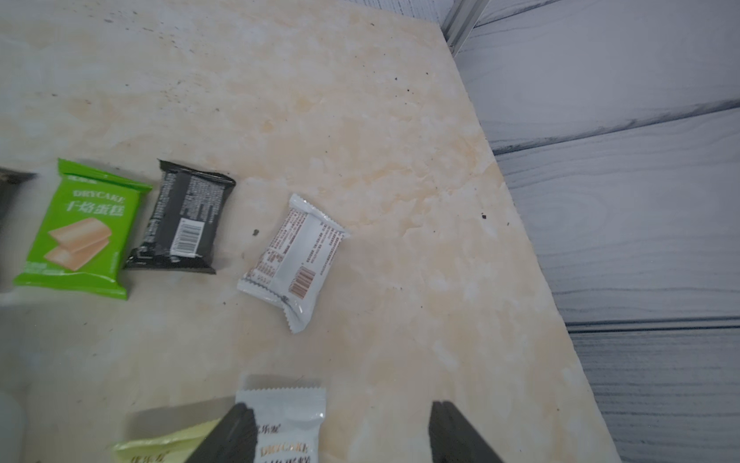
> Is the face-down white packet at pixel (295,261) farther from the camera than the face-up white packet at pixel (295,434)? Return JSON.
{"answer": true}
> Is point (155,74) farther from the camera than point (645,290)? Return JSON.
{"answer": false}
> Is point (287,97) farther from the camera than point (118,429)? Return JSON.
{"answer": true}
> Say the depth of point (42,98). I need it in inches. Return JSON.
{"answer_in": 7.7}
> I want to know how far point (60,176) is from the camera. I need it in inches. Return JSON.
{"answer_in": 6.9}
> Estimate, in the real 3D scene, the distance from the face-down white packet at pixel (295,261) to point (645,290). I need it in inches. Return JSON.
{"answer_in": 14.5}
